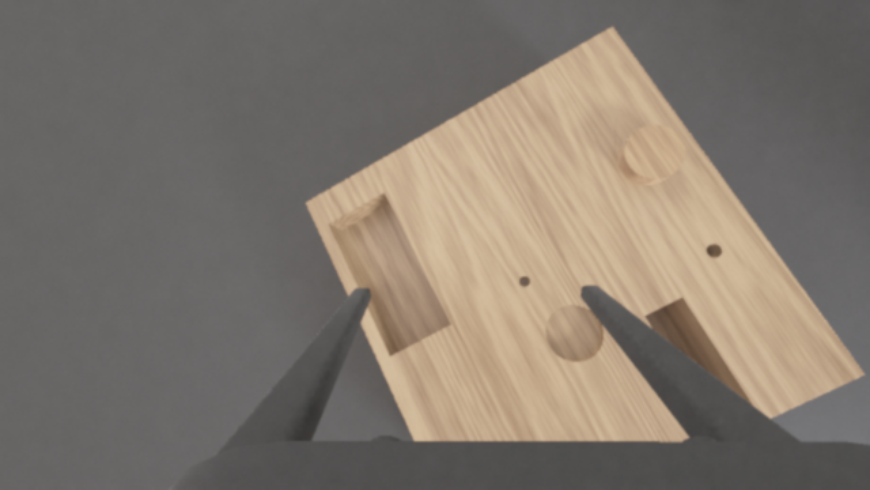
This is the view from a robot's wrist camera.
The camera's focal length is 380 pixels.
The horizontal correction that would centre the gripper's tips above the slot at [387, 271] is 0.052 m.
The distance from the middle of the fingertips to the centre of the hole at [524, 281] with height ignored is 0.022 m.
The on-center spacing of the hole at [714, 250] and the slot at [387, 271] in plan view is 0.159 m.
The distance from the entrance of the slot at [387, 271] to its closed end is 0.019 m.
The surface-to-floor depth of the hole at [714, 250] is 0.010 m.
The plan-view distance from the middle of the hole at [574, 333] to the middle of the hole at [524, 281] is 0.034 m.
